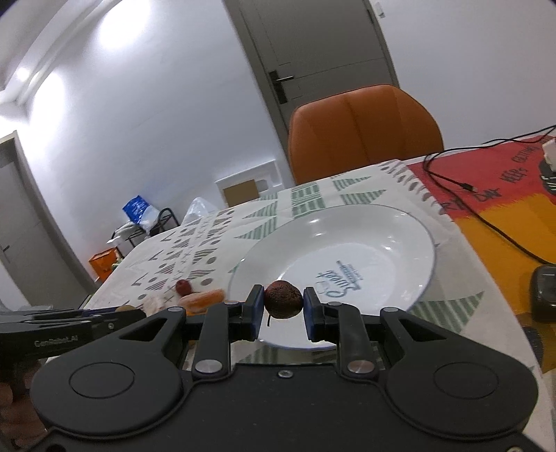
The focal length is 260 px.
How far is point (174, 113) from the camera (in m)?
1.578
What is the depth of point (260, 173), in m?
1.743
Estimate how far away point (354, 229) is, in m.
0.303
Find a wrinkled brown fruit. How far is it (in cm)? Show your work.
Pixel: (282, 299)
Edges: (283, 280), (283, 319)
Size in pixels = 319 - 280 = 39 px
Actual size: about 1.9 cm
Depth = focal length * actual size / size in pixels = 260 * 1.9 / 39 = 12.7 cm
